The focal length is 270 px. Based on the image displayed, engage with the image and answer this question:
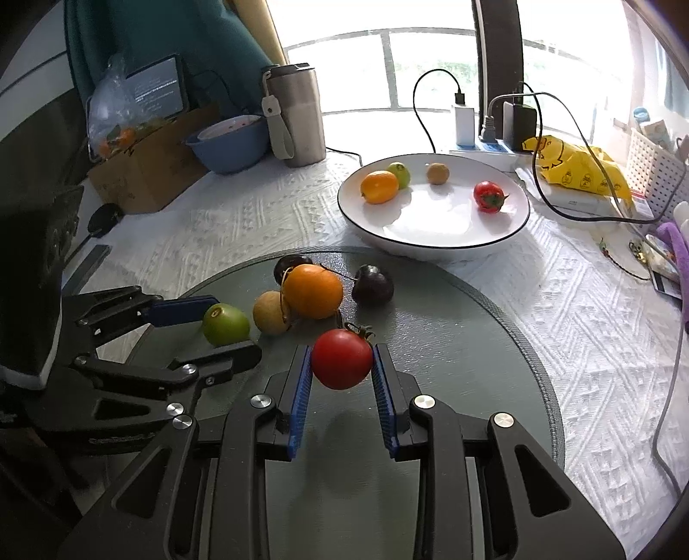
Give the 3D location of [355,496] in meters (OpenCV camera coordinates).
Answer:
(0.007, 0.101, 0.094)

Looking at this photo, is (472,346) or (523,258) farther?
(523,258)

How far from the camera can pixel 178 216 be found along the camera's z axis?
337 millimetres

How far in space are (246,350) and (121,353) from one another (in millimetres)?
160

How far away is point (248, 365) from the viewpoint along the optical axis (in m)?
0.14

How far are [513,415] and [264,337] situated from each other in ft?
0.52

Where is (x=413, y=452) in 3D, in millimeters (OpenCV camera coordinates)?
(21, 51, 65)

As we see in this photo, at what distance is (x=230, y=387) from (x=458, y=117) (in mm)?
380

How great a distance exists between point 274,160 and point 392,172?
10.26 inches

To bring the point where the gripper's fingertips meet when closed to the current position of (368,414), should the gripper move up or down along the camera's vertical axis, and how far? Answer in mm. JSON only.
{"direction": "down", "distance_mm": 32}

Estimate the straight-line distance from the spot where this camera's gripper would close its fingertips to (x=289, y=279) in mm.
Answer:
58

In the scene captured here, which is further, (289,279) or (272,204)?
(272,204)

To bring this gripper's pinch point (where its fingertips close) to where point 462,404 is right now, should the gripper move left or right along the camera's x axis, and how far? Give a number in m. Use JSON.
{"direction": "right", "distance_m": 0.062}

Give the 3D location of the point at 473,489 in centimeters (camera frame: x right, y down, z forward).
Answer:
(6.3, 9.8, 8.4)

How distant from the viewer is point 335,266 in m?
0.21

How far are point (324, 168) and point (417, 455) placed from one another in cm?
36.9

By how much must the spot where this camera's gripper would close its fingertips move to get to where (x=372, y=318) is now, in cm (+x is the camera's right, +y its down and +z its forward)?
(1.9, -1.3, 3.7)

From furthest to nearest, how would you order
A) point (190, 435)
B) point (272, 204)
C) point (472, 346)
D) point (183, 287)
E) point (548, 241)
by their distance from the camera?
1. point (272, 204)
2. point (183, 287)
3. point (548, 241)
4. point (472, 346)
5. point (190, 435)

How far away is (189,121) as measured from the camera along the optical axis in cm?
37.3

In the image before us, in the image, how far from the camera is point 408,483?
95mm

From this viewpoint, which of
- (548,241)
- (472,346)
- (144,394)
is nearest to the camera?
(144,394)

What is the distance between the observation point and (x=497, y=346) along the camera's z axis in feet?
0.44

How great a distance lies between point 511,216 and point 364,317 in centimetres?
16.0

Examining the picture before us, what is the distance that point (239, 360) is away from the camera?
13.7 cm

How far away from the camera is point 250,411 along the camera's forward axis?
72 millimetres

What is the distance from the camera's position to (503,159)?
272 mm
